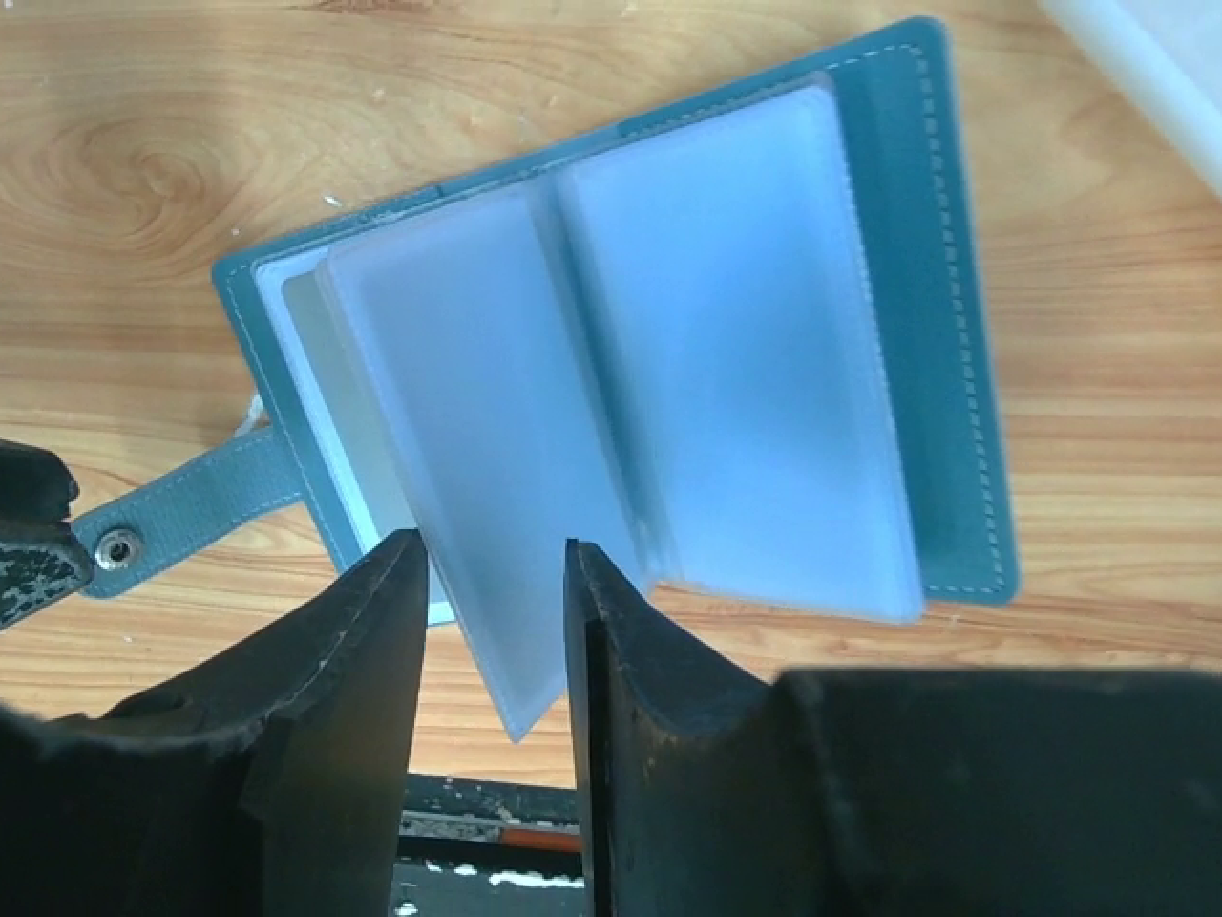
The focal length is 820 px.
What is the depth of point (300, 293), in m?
0.180
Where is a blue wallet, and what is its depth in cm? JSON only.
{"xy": [631, 344], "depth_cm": 15.8}
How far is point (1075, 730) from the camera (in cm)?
3.3
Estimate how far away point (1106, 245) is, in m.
0.164
